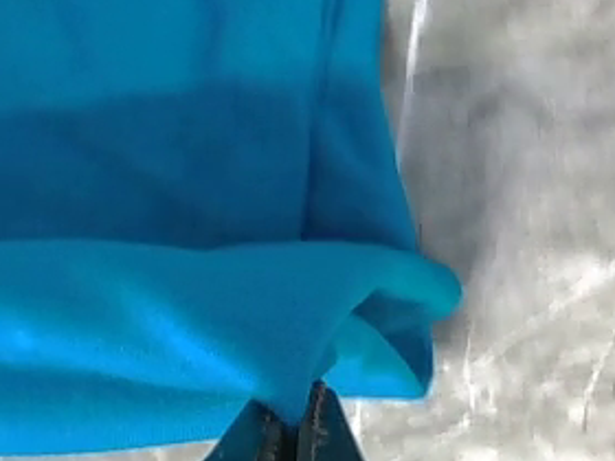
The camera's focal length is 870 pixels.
Camera-to-surface at (466,240) range in centimetres? Leave out the unit.
26.1
So which is further, the surface at (431,418) or the surface at (392,183)?
surface at (431,418)
Need depth of the surface at (521,66) from the camera. Measure in centimetres. Leave out the unit.
23.2
Estimate the camera's range to the surface at (416,422). Measure in centimetres. Leave out the unit.
30.0
Checking: how far is the surface at (317,203) from my camera right now in centimetres? Leave out the unit.
26.0
In this picture, how far from the camera is the surface at (543,110) in centimetres? Leave out the unit.
23.6
The surface at (392,183) and the surface at (543,110): distance in centimetres? Leave out the unit.
4.7
